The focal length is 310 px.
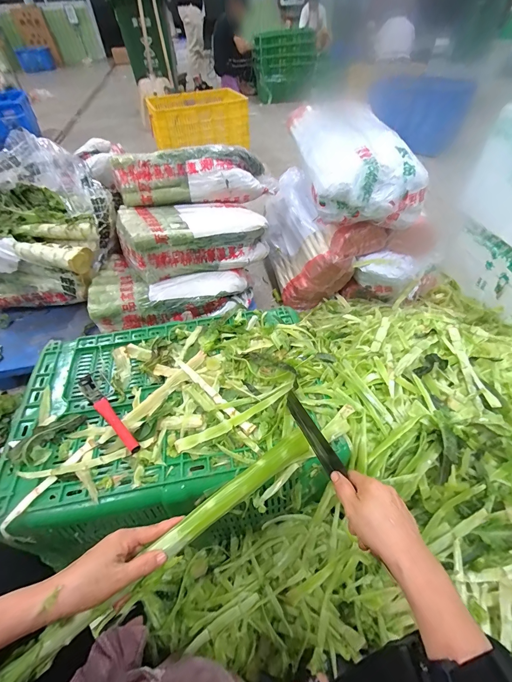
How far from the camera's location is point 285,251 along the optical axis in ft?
4.20

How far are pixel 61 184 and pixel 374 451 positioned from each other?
4.501ft

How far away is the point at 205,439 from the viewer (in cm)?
52.1

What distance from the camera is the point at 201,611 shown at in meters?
0.60

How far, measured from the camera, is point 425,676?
279mm

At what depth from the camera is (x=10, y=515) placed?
449 millimetres

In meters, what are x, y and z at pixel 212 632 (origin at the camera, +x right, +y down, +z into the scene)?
(-0.083, 0.555, 0.582)

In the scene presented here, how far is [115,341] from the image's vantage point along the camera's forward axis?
698mm

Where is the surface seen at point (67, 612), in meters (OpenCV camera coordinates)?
(-0.188, 0.271, 0.306)

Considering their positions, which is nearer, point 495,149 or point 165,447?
point 165,447

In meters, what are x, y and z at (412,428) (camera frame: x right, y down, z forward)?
(0.274, 0.154, 0.538)

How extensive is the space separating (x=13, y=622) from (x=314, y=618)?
1.648 ft

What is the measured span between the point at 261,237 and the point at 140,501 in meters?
0.86

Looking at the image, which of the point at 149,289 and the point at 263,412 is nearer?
the point at 263,412

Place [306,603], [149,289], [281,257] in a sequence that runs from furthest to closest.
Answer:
1. [281,257]
2. [149,289]
3. [306,603]

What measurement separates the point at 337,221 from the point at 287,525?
0.89 metres

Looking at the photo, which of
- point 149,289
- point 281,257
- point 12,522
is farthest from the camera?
point 281,257

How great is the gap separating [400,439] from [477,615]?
27.9 cm

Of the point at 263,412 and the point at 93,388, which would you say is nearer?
the point at 263,412

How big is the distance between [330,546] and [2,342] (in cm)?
116.5

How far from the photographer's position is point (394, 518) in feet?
1.09

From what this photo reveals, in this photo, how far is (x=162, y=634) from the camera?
0.60 m

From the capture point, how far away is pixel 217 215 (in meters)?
1.00
